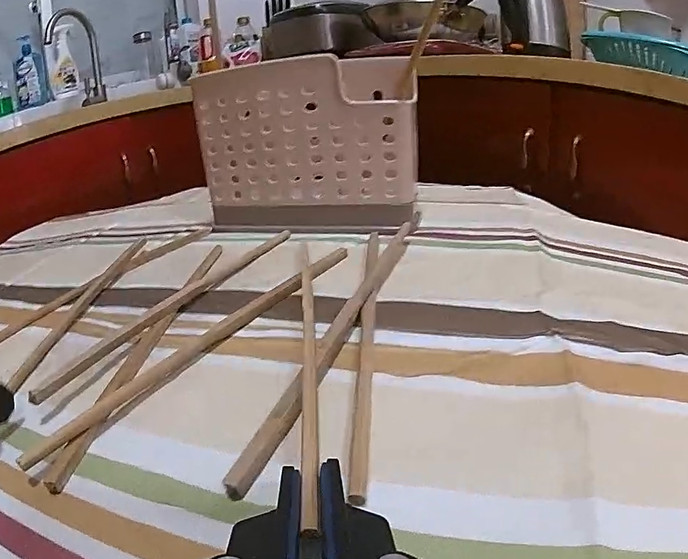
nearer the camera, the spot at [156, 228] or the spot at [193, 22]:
The spot at [156, 228].
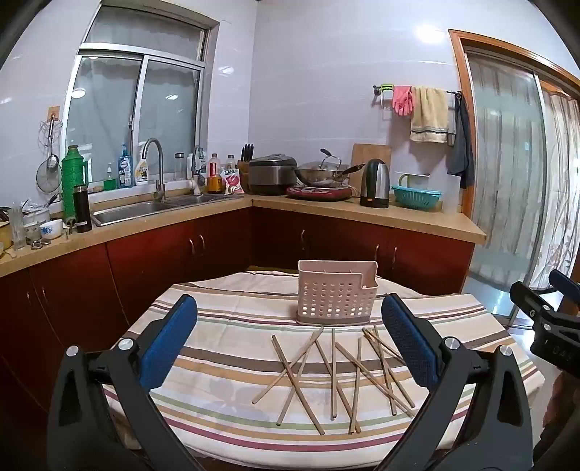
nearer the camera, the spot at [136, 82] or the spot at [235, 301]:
The spot at [235, 301].
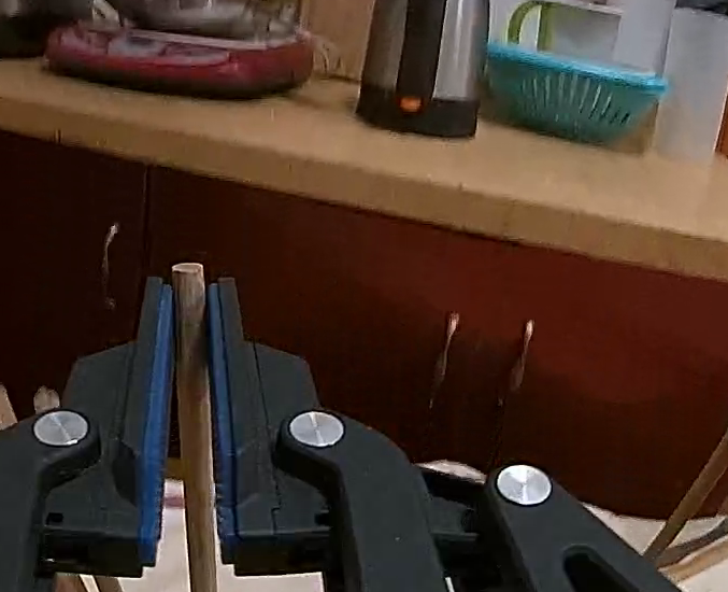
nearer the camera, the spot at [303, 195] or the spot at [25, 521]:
The spot at [25, 521].
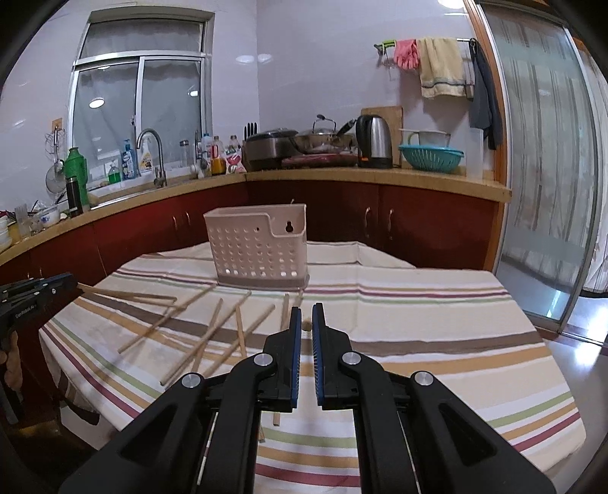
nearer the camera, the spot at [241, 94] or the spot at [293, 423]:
The spot at [293, 423].
